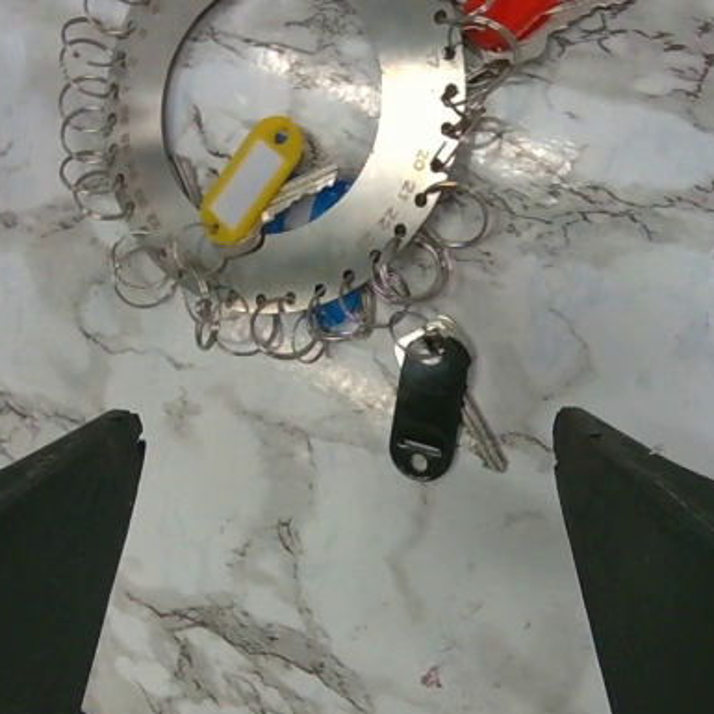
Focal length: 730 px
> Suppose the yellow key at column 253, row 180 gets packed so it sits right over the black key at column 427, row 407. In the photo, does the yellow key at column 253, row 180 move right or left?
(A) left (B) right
B
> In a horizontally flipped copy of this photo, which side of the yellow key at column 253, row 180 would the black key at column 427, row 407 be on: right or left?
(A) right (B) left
B
